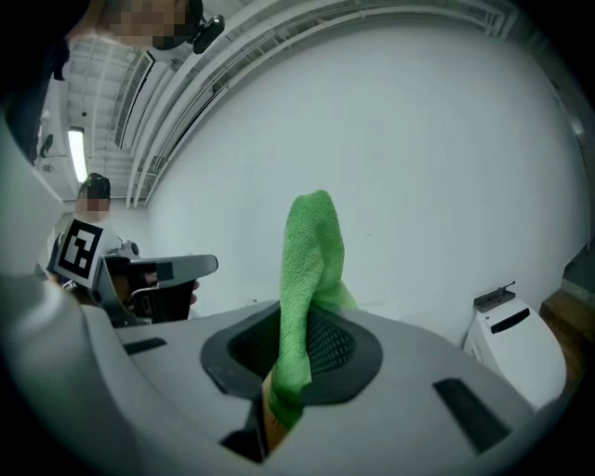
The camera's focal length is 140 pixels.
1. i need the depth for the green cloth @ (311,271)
9.5 cm.
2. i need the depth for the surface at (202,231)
122.2 cm.
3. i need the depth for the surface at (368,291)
65.9 cm.
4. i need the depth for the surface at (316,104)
67.0 cm.
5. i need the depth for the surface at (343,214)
68.3 cm.
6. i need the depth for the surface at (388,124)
53.3 cm.
